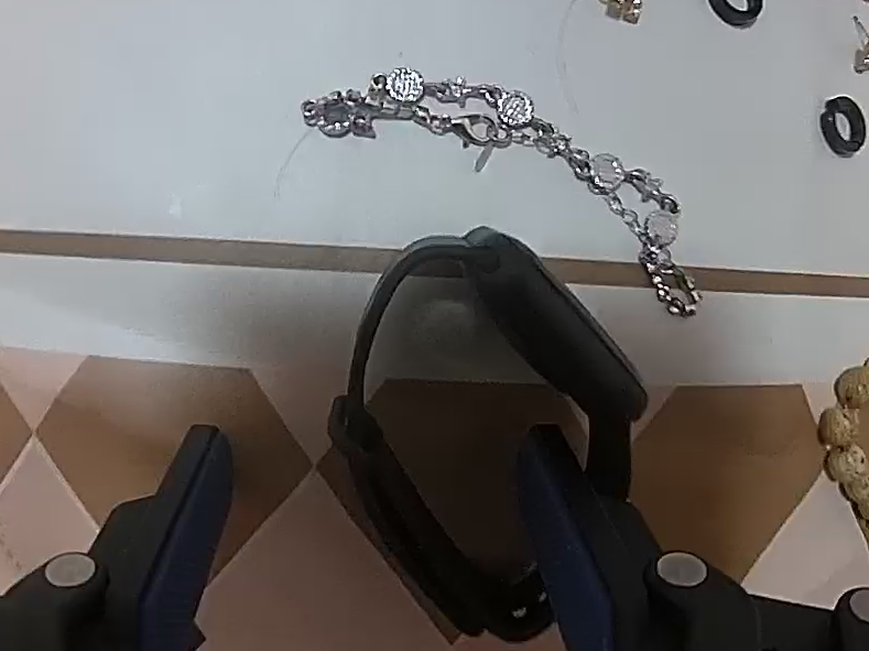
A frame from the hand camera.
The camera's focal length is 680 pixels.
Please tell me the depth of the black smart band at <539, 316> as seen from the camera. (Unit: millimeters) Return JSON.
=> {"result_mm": 100}
